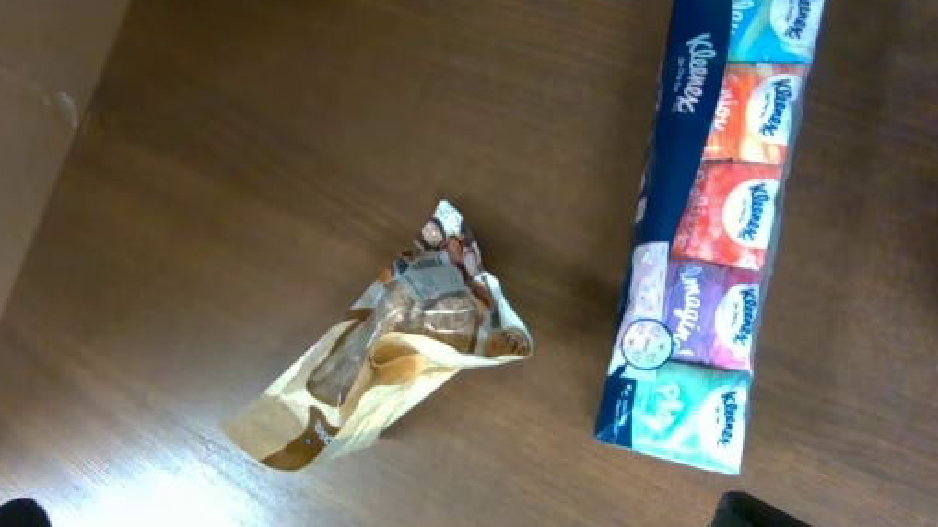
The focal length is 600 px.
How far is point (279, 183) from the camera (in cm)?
47.2
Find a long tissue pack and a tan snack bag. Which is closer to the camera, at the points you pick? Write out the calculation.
Long tissue pack: at (743, 32), depth ≈ 31.3 cm
Tan snack bag: at (432, 325), depth ≈ 36.7 cm
Comparison: 31.3 < 36.7
Answer: long tissue pack
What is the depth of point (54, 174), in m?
0.552
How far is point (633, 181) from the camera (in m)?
0.382
